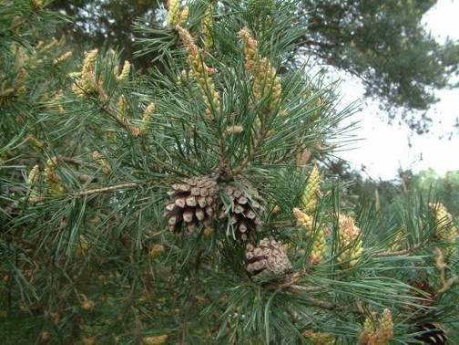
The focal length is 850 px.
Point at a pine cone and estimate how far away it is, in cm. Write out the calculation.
Location: (242, 211)
Opposite edges: (242, 240), (245, 186)
Apparent span = √((245 - 242)² + (240 - 186)²) = 54 px
True span ≈ 4.2 cm
Distance = focal length · true span / apparent span = 850 · 4.2 / 54 = 66.1 cm
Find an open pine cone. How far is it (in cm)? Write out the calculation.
Location: (192, 203)
Opposite edges: (170, 230), (212, 179)
Apparent span = √((212 - 170)² + (230 - 179)²) = 66 px
True span ≈ 5.1 cm
Distance = focal length · true span / apparent span = 850 · 5.1 / 66 = 65.7 cm
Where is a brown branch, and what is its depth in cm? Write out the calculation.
Location: (399, 252)
Opposite edges: (374, 256), (423, 244)
Apparent span = √((423 - 374)² + (256 - 244)²) = 50 px
True span ≈ 4.4 cm
Distance = focal length · true span / apparent span = 850 · 4.4 / 50 = 74.8 cm
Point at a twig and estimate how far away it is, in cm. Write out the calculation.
Location: (92, 191)
Opposite edges: (28, 201), (144, 183)
Apparent span = √((144 - 28)² + (201 - 183)²) = 117 px
True span ≈ 10.6 cm
Distance = focal length · true span / apparent span = 850 · 10.6 / 117 = 77.0 cm
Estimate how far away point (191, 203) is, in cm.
65.0
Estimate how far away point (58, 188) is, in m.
0.767
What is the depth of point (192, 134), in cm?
69.7
